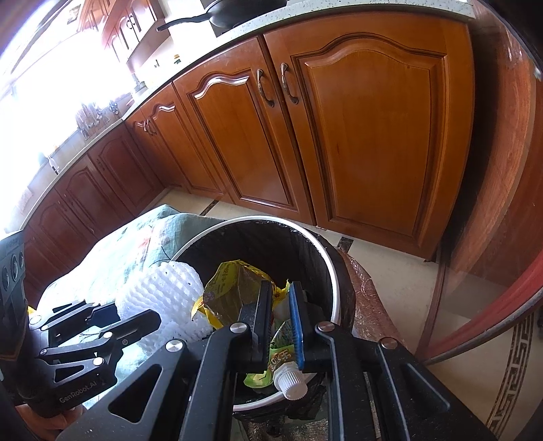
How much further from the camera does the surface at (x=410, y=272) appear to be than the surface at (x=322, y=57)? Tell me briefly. Depth difference is 27.4 centimetres.
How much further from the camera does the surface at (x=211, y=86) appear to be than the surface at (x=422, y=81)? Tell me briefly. Depth difference is 26.8 centimetres.
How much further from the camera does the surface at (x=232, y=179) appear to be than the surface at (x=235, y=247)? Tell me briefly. Depth difference is 59.6 centimetres.
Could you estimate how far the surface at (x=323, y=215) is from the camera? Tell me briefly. 69.1 centimetres from the camera.
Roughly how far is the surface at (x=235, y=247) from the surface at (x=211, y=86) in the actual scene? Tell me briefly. About 53.6 centimetres apart.
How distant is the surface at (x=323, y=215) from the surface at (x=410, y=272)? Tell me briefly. 35.8 centimetres or so.
